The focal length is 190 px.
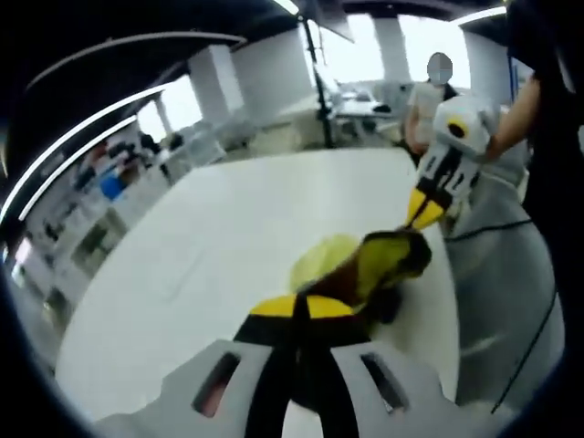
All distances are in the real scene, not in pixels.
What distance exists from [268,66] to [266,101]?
3.309 ft

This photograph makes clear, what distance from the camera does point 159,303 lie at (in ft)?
1.127

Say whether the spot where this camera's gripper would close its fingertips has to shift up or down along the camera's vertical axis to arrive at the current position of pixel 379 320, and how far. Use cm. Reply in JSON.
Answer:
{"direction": "down", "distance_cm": 11.7}

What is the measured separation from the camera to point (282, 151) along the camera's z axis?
3.172 m

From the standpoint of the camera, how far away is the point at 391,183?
1.703 ft

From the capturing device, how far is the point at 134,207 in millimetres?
1598

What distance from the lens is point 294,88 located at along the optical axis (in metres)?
4.090

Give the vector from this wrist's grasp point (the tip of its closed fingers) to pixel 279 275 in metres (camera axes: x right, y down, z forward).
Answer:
(-0.036, 0.070, 0.242)

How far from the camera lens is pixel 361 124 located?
1797 mm

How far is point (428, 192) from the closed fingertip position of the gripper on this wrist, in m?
0.205

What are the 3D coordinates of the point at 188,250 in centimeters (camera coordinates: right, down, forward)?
(-31.5, 10.5, 48.0)

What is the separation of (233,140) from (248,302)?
3414 mm

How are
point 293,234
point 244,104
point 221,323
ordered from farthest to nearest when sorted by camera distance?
point 244,104, point 293,234, point 221,323

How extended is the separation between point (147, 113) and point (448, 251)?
826.2cm

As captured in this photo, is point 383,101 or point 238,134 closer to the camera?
point 238,134

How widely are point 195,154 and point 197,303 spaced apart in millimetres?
2082

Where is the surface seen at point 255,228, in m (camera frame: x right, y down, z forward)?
(-0.113, 0.039, 0.496)

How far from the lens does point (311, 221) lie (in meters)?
0.472

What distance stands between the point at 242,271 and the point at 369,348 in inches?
14.84

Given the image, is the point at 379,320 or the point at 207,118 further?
the point at 207,118

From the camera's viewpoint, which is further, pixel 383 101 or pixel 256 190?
pixel 383 101

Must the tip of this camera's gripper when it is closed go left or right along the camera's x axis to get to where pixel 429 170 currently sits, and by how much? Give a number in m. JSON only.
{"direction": "right", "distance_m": 0.178}

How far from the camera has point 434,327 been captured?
0.209 meters

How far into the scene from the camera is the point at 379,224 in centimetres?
41.1

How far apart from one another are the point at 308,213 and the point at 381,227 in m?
0.186

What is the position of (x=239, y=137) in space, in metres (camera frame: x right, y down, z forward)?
(-1.078, -1.371, 3.191)

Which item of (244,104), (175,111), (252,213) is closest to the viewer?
(252,213)
